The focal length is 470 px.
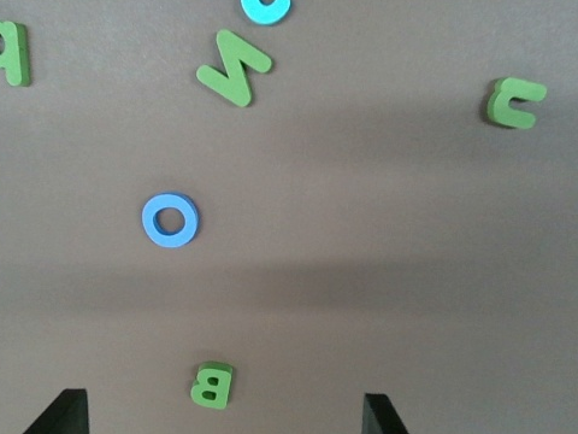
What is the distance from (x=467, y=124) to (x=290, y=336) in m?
0.165

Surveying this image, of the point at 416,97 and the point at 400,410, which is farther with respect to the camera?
the point at 400,410

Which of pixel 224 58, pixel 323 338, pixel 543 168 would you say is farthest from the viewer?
pixel 323 338

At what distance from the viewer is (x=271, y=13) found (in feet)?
0.786

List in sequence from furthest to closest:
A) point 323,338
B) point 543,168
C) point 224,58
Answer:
point 323,338
point 543,168
point 224,58

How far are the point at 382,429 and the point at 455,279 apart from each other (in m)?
0.186

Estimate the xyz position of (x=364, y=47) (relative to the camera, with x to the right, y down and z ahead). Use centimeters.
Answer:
(4.0, -9.0, 25.6)

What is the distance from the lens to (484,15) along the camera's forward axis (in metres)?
0.254

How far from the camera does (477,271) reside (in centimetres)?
29.2

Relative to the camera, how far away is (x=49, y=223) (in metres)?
0.277

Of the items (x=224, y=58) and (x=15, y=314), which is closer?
(x=224, y=58)

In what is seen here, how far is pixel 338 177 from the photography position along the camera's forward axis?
0.900 ft

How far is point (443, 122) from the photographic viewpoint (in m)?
0.268

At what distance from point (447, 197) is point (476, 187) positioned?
0.017 metres

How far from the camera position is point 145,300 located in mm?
293

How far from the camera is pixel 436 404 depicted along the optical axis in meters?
0.318

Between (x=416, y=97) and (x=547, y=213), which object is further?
(x=547, y=213)

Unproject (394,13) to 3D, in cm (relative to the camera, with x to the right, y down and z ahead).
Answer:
(5.4, -10.6, 25.2)

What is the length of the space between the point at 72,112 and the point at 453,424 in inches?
12.53

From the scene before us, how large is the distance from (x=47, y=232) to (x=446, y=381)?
0.905ft

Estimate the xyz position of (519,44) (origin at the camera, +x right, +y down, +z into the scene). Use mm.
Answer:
(121, -91, 258)

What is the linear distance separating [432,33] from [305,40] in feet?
0.220

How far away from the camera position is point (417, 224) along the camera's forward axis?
28.3 cm
